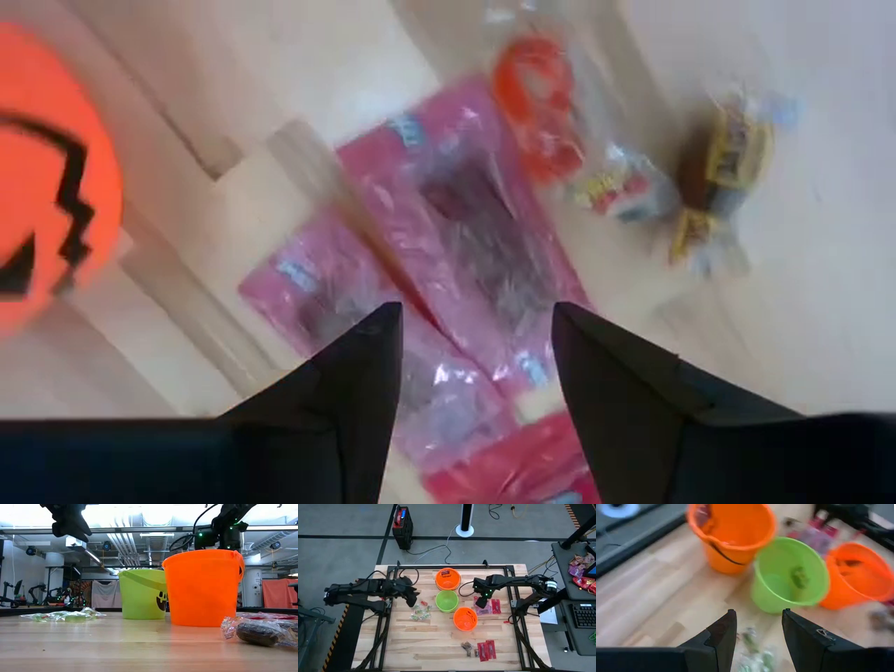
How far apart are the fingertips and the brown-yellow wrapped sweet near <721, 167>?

9.8 centimeters

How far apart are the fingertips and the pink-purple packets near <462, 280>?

6.1 centimeters

